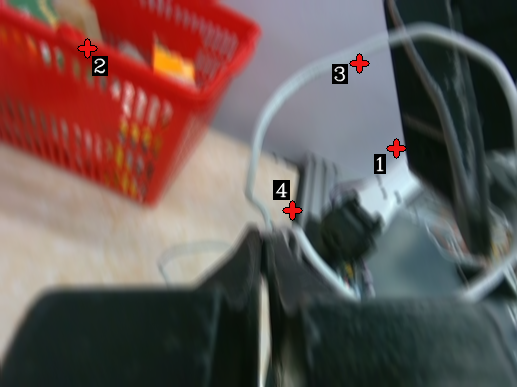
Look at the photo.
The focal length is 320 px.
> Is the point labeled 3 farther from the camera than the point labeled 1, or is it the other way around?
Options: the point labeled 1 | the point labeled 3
the point labeled 1
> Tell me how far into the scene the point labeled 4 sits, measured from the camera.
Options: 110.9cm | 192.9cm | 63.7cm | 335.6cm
63.7cm
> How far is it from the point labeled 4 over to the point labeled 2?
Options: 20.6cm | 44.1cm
44.1cm
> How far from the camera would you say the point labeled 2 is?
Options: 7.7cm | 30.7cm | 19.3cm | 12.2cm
30.7cm
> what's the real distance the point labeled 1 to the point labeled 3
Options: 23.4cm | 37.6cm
23.4cm
